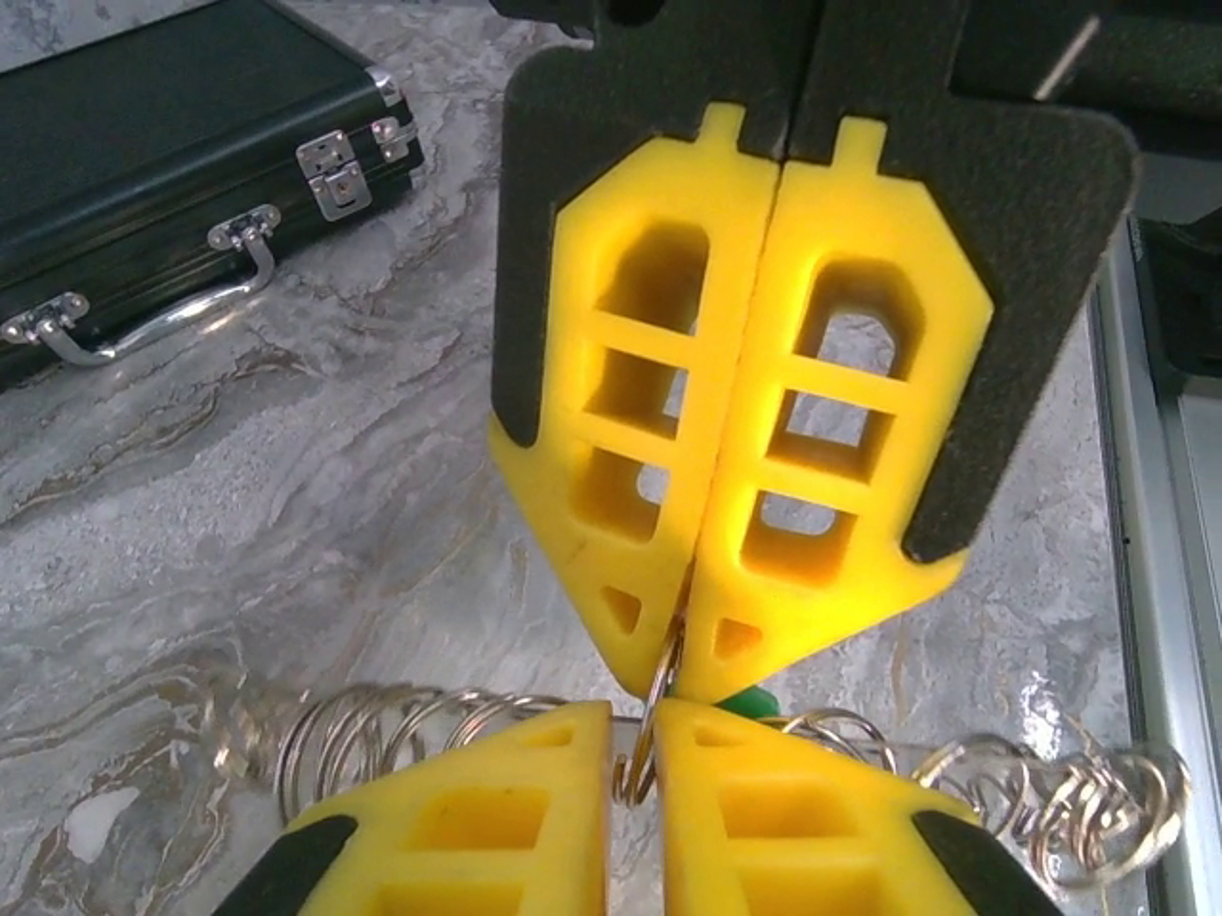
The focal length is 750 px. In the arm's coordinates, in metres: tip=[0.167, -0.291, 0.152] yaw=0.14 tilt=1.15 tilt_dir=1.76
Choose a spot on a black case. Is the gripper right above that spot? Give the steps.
Black case: pixel (180, 134)
Going straight down, the gripper lands: below the image
Error right in the image ≈ -0.223 m
Error up in the image ≈ 0.312 m
Image right, in the arm's axes = (cos(yaw), sin(yaw)) = (cos(0.14), sin(0.14)) = (0.990, 0.140)
Image up, in the arm's axes = (-sin(yaw), cos(yaw)) = (-0.140, 0.990)
Move = error right · image right + error up · image up = -0.223 · (0.990, 0.140) + 0.312 · (-0.140, 0.990) = (-0.264, 0.278) m
Target = tip + move = (0.167, -0.291) + (-0.264, 0.278) = (-0.097, -0.013) m
Length of the move = √((-0.264)² + 0.278²) = 0.383 m
Lined up (within 0.02 m)? 0.383 ≥ 0.02, so no
